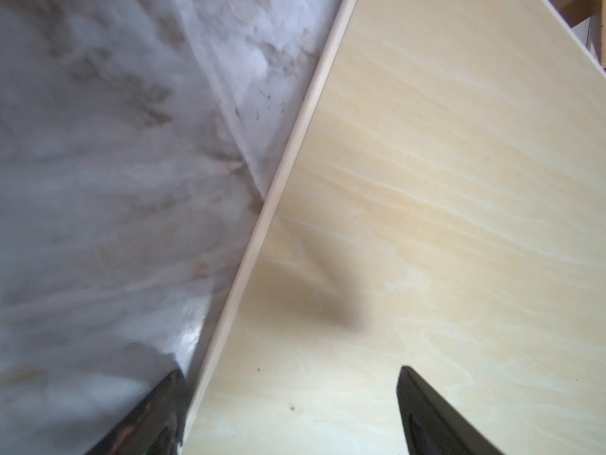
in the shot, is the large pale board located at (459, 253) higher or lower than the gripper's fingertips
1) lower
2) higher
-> 2)
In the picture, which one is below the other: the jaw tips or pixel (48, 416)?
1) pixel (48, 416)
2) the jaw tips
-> 1)
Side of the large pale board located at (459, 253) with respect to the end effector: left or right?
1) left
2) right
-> 2)
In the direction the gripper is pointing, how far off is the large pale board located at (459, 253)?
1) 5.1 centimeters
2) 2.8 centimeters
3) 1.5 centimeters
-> 1)
